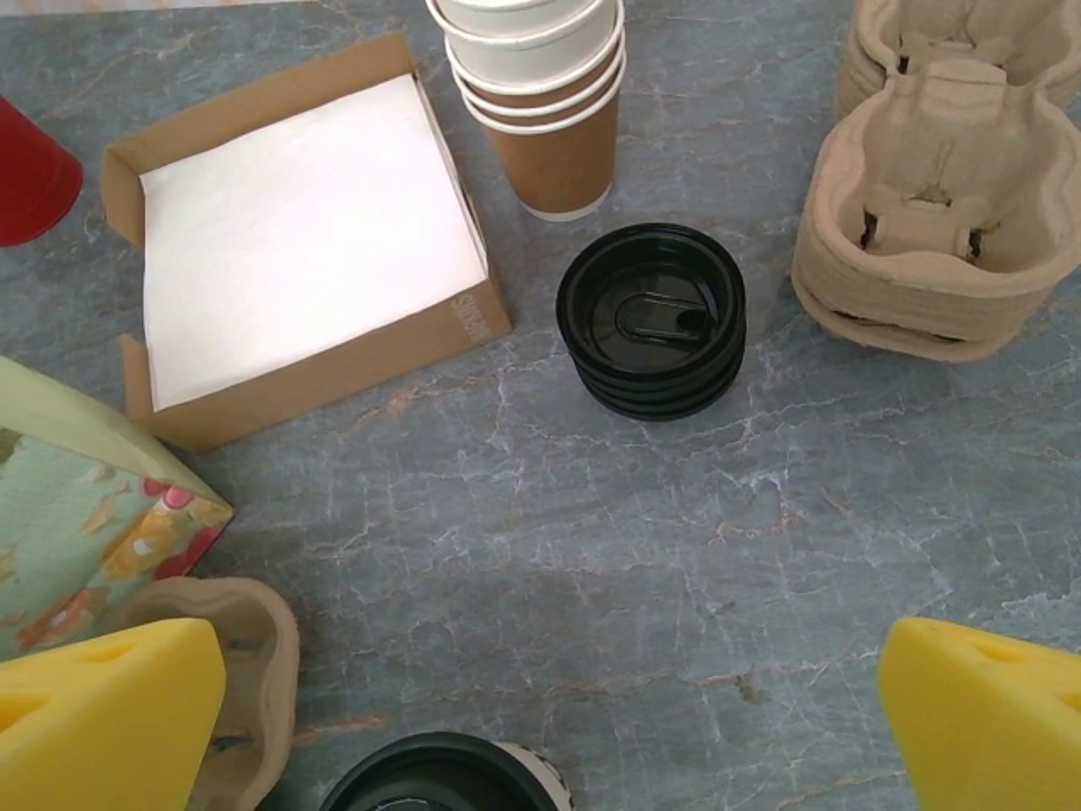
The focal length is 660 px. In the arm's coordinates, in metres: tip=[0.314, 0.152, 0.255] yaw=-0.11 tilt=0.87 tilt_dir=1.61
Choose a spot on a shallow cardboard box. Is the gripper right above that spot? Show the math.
Shallow cardboard box: pixel (463, 321)
Where the gripper would land: (639, 671)
Offset right in the image: about -0.084 m
Offset up in the image: about 0.178 m
Image right, in the arm's axes = (cos(yaw), sin(yaw)) = (cos(-0.11), sin(-0.11)) = (0.994, -0.110)
Image up, in the arm's axes = (-sin(yaw), cos(yaw)) = (0.110, 0.994)
Move = offset right * image right + offset up * image up = -0.084 * (0.994, -0.110) + 0.178 * (0.110, 0.994) = (-0.064, 0.186) m
New position = tip + move = (0.314, 0.152) + (-0.064, 0.186) = (0.250, 0.338) m
Length of the move = sqrt((-0.064)^2 + 0.186^2) = 0.197 m
Lined up (within 0.02 m)? 0.197 >= 0.02, so no
